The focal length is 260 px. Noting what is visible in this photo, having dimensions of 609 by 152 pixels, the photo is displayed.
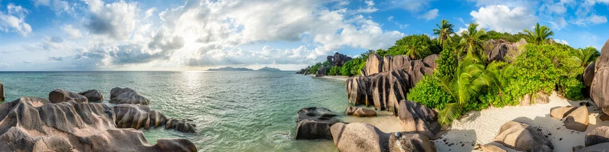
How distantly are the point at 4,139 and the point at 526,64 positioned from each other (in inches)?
1028

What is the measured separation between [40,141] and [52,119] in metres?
1.87

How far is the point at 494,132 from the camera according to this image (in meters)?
15.2

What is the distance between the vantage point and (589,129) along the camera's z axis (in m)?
13.5

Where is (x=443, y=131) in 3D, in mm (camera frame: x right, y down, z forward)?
(8517, 3386, 16524)

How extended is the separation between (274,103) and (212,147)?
18193 millimetres

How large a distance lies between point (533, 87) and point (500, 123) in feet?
10.4

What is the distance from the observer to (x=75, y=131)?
36.0 ft

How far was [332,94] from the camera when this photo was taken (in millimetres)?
42666

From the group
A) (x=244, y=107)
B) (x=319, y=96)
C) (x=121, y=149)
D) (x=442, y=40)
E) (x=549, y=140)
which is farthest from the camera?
(x=442, y=40)

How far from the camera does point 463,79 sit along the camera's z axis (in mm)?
17698

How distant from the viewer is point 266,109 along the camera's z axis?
29.2 meters

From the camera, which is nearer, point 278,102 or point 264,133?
point 264,133

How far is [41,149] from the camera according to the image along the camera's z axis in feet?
30.6

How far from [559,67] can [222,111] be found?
2791 centimetres

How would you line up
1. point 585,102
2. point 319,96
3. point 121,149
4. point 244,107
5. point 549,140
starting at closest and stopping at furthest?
1. point 121,149
2. point 549,140
3. point 585,102
4. point 244,107
5. point 319,96

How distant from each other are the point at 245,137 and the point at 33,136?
1061cm

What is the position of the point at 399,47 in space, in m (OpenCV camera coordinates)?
(24.08, -7.40, 67.77)

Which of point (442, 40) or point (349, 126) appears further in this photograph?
point (442, 40)

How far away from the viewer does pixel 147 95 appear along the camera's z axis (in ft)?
147

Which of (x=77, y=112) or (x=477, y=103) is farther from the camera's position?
(x=477, y=103)

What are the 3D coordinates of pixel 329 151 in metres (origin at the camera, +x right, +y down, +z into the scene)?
(1.35, 4.14, 14.55)

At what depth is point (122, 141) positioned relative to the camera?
11.4 meters
